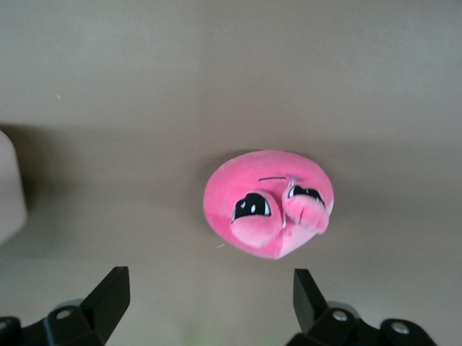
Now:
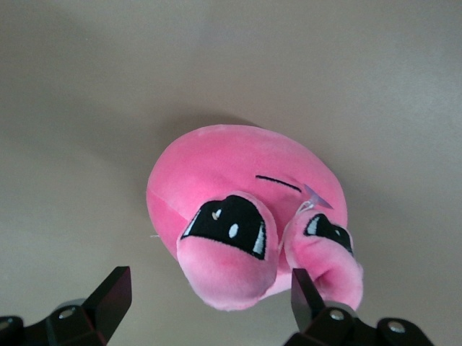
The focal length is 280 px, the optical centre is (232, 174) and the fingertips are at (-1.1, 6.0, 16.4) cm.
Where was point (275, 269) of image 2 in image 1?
[279, 218]
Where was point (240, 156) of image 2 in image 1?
[246, 173]
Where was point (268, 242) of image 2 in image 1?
[271, 207]
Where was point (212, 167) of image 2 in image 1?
[234, 184]
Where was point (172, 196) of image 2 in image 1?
[219, 209]
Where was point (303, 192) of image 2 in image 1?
[287, 178]
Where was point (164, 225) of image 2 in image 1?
[222, 226]
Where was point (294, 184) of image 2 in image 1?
[281, 176]
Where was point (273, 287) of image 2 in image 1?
[294, 235]
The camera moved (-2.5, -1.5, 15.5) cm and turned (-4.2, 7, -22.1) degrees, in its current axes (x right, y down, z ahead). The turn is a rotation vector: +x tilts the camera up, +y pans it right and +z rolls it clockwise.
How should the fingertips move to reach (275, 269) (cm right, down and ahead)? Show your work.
Same point in image 1: (279, 218)
Lens distortion: small
Without the rotation = (279, 218) rotated by (4.2, -7, 22.1) degrees = (229, 205)
Shift in y = 205 - 269 = -64 px
Pixels from centre = 205 - 174 = 31 px
Depth = (focal length * move down - pixels from centre * move ahead) / shift = (280 * (-1.5) - 31 * 15.5) / (-64) = (-420 - 480.5) / (-64) = -900.5 / (-64) = 14.1 cm
Right of the camera = (x - centre x) * depth / focal length = (275 - 232) * 14.1 / 280 = 2.2 cm
Down from the camera = (y - centre y) * depth / focal length = (269 - 174) * 14.1 / 280 = 4.8 cm
From the fingertips = (right, down, depth) - fingertips = (2.2, 4.8, 14.1) - (-1.1, 6.0, 16.4) = (3.3, -1.2, -2.3) cm
Between the fingers? maybe
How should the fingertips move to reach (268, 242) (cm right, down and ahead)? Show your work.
Same point in image 1: (271, 207)
Lens distortion: small
Without the rotation = (271, 207) rotated by (4.2, -7, 22.1) degrees = (226, 192)
Shift in y = 192 - 242 = -50 px
Pixels from centre = 192 - 174 = 18 px
Depth = (focal length * move down - pixels from centre * move ahead) / shift = (280 * (-1.5) - 18 * 15.5) / (-50) = (-420 - 279) / (-50) = -699 / (-50) = 14.0 cm
Right of the camera = (x - centre x) * depth / focal length = (268 - 232) * 14.0 / 280 = 1.8 cm
Down from the camera = (y - centre y) * depth / focal length = (242 - 174) * 14.0 / 280 = 3.4 cm
From the fingertips = (right, down, depth) - fingertips = (1.8, 3.4, 14.0) - (-1.1, 6.0, 16.4) = (2.9, -2.6, -2.4) cm
Between the fingers? no
